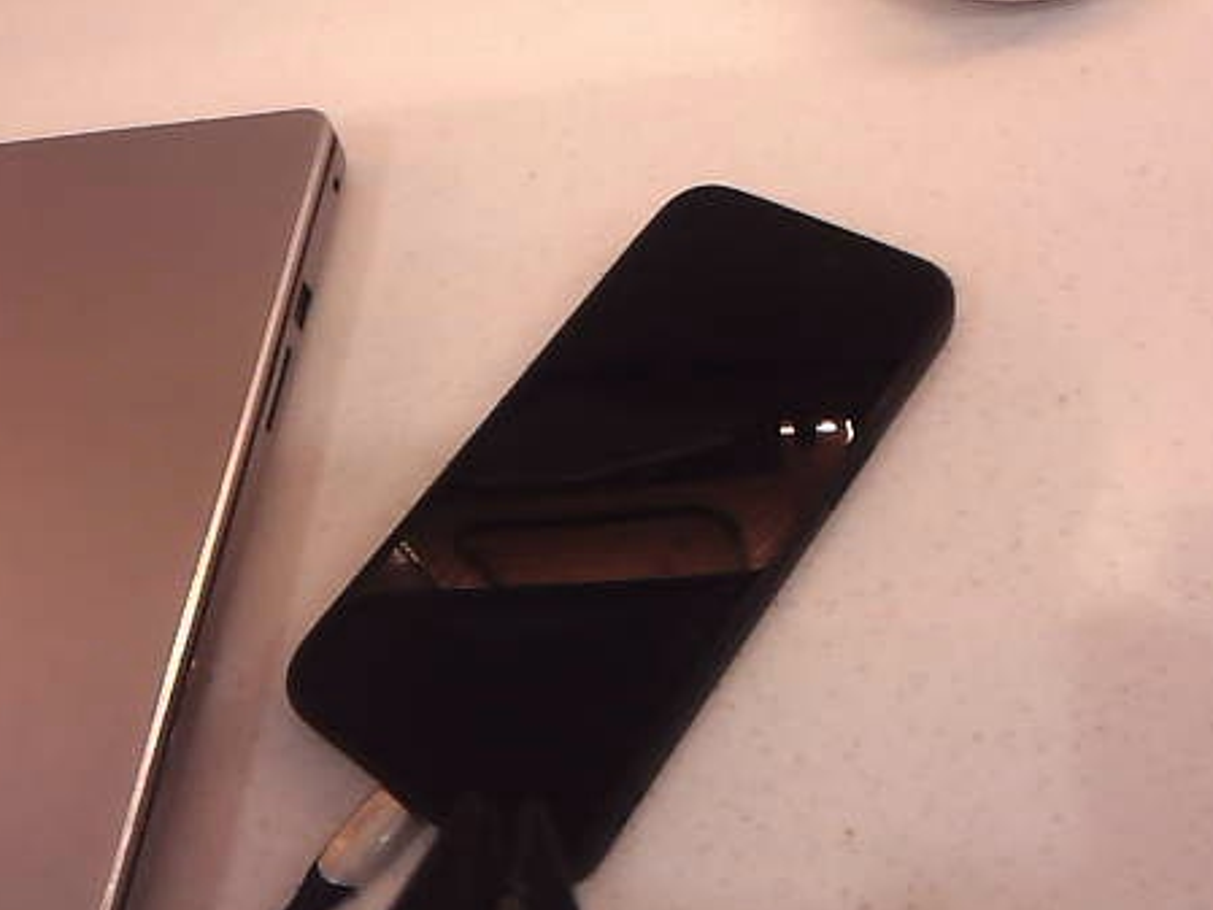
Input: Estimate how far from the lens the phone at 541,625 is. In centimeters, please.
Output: 25.5
